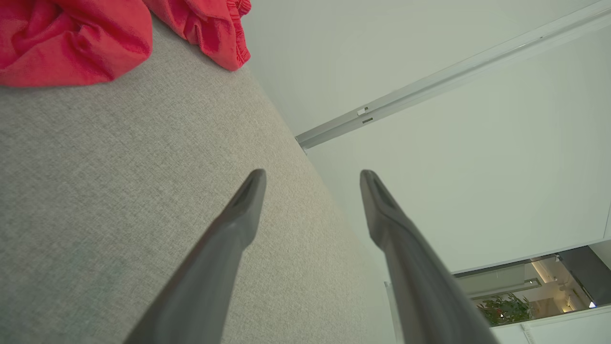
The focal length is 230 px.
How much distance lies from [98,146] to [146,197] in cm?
4.4

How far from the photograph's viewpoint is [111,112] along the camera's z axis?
15.9 cm

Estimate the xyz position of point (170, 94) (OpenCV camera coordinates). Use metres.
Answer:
(-0.122, -0.064, 0.209)

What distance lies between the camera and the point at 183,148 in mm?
203

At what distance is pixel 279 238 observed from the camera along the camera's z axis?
285 millimetres

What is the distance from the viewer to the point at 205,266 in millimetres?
61

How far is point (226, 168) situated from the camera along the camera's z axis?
243 mm

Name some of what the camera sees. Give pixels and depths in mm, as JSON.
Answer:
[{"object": "garment", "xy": [71, 37], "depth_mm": 136}]

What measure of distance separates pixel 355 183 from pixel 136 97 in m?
0.81

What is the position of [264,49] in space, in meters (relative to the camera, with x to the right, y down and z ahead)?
(-0.116, -0.332, 0.667)

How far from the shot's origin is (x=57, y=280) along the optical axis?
113 mm

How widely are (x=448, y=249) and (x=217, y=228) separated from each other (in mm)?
1274

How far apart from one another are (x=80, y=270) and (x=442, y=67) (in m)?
0.80

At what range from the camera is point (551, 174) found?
2.574ft

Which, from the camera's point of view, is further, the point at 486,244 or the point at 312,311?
the point at 486,244

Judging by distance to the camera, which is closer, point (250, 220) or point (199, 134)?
point (250, 220)

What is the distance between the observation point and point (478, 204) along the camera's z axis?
2.963 ft

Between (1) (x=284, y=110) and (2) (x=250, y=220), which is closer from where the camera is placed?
(2) (x=250, y=220)
